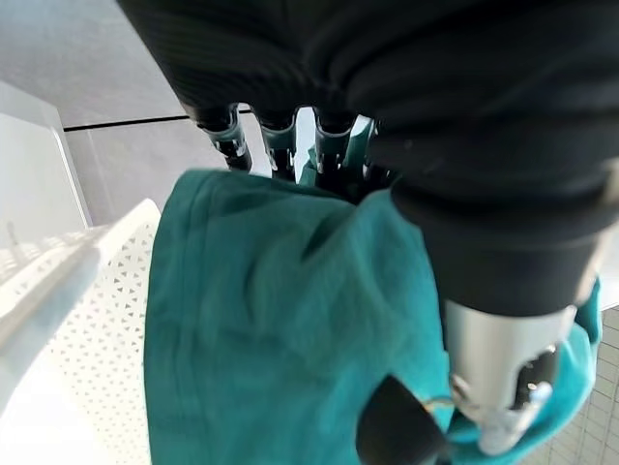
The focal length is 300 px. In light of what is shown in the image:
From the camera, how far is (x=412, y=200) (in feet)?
0.208

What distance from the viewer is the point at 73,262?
5.42 inches

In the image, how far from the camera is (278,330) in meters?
0.110

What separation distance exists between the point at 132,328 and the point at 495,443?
338 mm

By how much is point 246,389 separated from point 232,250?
0.168 ft

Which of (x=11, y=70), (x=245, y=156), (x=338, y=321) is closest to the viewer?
(x=338, y=321)

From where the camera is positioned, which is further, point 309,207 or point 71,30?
point 71,30

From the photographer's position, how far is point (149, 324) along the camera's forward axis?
0.119 metres

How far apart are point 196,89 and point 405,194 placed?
0.204 feet

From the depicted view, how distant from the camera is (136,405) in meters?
0.353

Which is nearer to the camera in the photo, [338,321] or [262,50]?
[262,50]

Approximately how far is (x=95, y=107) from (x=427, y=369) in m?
0.520

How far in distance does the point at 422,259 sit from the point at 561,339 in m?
0.041

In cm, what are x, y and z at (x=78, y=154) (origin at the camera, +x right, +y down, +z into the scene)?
(-33.2, -13.3, 42.2)

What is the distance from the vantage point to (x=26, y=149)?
13.55 inches

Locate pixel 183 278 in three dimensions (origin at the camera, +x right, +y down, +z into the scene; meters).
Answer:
(-0.051, 0.011, 0.117)

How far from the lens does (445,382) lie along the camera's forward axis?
0.314 feet

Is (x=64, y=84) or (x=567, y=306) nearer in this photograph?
(x=567, y=306)

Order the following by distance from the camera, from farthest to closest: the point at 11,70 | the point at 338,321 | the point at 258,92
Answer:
the point at 11,70 → the point at 338,321 → the point at 258,92

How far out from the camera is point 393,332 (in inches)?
3.87

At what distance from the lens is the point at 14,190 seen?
310 millimetres

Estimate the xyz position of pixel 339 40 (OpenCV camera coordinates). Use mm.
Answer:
(4, -39, 56)

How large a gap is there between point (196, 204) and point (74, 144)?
43.1 cm
